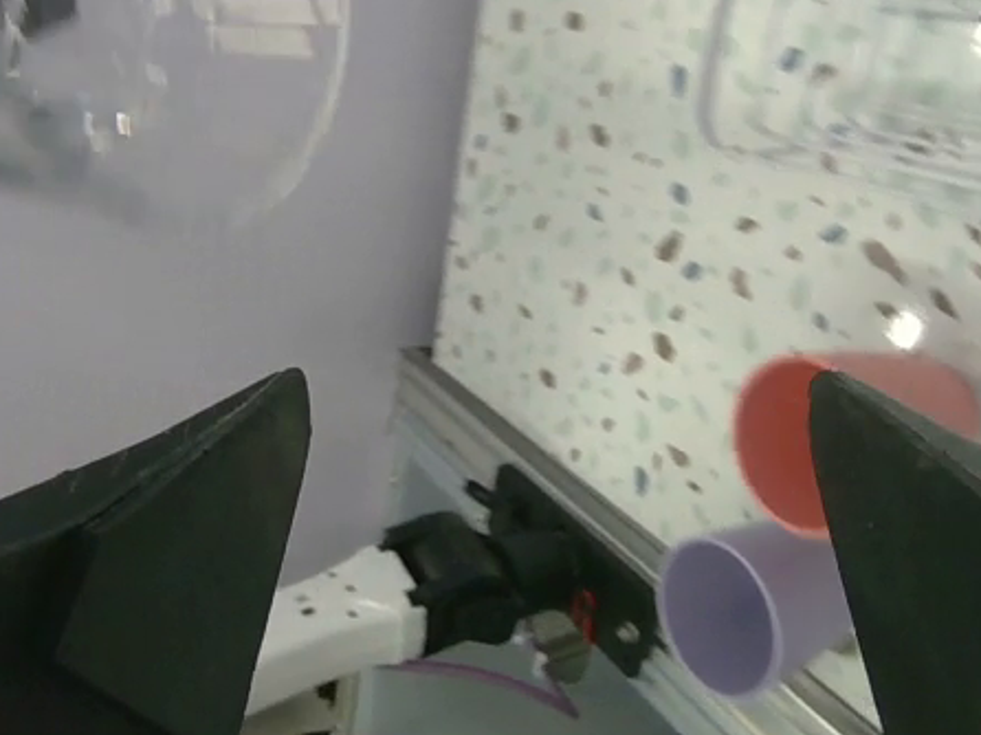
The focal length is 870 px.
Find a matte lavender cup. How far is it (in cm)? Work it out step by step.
Pixel: (775, 628)
Edges: (733, 528), (772, 686)
Apparent size = sqrt((772 - 733)**2 + (686 - 528)**2) = 163 px
Actual size ~ 7.2 cm
Depth = focal length * actual size / apparent size = 870 * 7.2 / 163 = 38.4 cm
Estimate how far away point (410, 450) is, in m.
0.868
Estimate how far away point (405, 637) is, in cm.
54.7
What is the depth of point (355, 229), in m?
0.792
